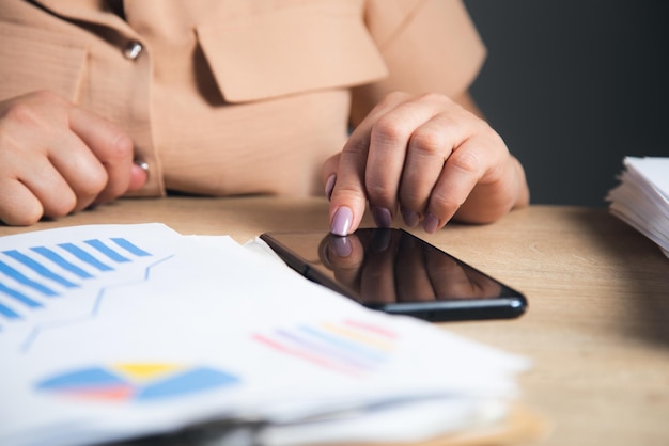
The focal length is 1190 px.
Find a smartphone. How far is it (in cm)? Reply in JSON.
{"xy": [398, 273], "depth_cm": 57.8}
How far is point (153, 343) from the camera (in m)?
0.468
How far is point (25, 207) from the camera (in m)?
0.720
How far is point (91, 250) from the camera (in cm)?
59.0
